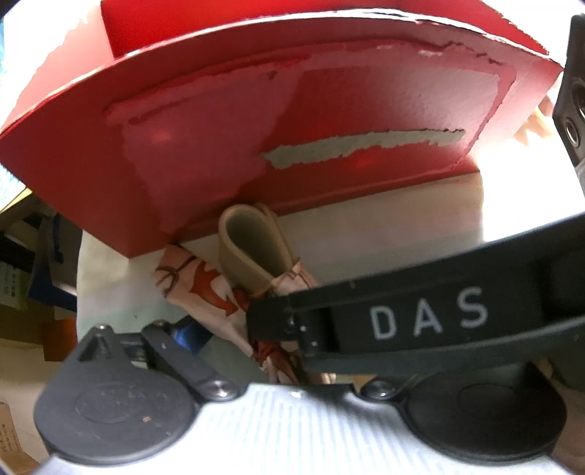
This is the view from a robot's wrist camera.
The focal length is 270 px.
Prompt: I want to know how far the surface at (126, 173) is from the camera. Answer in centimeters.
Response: About 9.5cm

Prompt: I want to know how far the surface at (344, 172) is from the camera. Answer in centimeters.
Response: About 15.1cm

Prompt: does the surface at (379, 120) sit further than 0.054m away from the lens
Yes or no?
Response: Yes

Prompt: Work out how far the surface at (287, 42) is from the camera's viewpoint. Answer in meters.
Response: About 0.066m

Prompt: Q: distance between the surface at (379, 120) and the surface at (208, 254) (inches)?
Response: About 5.0in

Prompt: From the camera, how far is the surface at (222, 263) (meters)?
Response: About 0.130m

